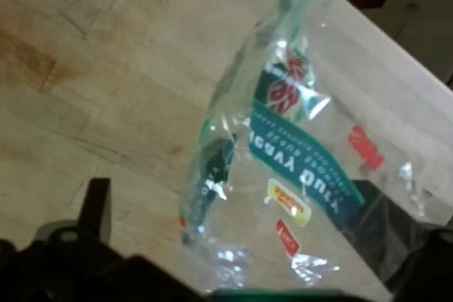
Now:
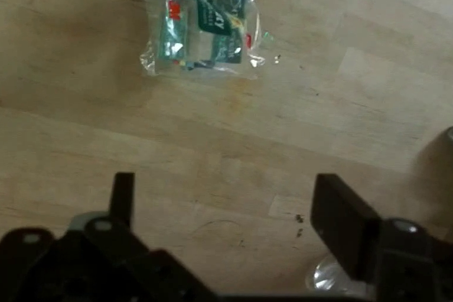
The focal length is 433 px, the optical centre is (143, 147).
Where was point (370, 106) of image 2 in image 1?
[280, 265]
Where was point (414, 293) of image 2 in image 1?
on the gripper
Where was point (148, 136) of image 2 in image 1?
hidden
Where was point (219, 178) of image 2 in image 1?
out of view
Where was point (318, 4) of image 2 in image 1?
[243, 170]
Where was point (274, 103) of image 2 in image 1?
[194, 251]
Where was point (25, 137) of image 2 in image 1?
out of view
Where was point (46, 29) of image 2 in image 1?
out of view
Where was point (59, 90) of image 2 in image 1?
out of view
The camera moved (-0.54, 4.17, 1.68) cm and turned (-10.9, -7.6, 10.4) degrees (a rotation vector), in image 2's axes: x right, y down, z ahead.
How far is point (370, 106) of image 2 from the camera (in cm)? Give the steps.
Match in image 1: (280, 265)
Lens distortion: small
Without the rotation = (280, 265) rotated by (10.9, 7.6, -10.4) degrees = (354, 152)
Parallax in y = 152 - 106 = 46 px
Pixels from centre = 152 - 147 = 5 px
Depth = (focal length * move down - pixels from centre * move ahead) / parallax = (433 * 4.17 - 5 * 1.68) / 46 = (1805.61 - 8.4) / 46 = 1797.21 / 46 = 39.1 cm
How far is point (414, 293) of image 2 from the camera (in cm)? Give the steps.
Match in image 1: it moves with the camera, so can't triangulate
Depth ~ 8.7 cm
